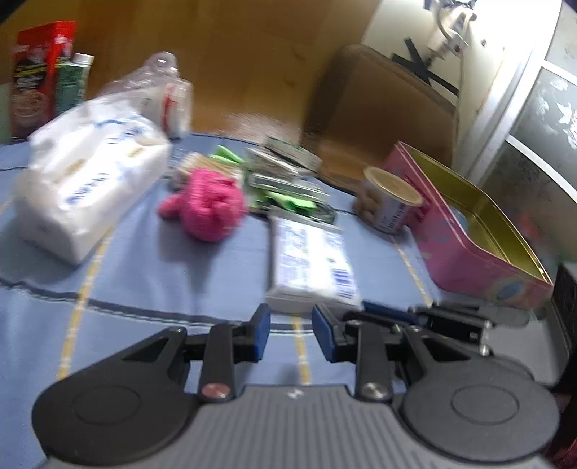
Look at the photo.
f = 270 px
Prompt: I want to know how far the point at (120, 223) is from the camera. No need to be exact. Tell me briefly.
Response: It's 19 centimetres away.

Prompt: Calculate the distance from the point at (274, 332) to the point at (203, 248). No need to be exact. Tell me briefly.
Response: About 9 centimetres apart.

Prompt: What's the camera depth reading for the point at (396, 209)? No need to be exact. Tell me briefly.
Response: 31 centimetres from the camera.

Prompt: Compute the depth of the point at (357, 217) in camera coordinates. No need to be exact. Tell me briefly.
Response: 34 centimetres.

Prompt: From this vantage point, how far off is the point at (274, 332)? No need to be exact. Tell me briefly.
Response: Estimated at 18 centimetres.

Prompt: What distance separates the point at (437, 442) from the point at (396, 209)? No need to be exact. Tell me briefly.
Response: I'd say 30 centimetres.

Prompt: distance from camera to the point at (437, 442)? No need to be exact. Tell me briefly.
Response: Its depth is about 4 centimetres.

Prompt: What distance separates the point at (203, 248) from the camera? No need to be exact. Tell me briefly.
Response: About 21 centimetres.

